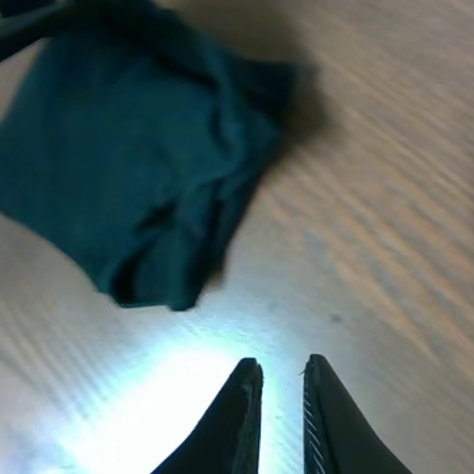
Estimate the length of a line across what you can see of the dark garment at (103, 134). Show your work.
Real span: about 17.6 cm
Edges: (17, 92), (247, 206)
Span in pixels = sqrt((247 - 17)^2 + (206 - 92)^2) = 257 px
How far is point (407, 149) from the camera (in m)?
0.257
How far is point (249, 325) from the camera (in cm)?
26.0
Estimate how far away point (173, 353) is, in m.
0.267
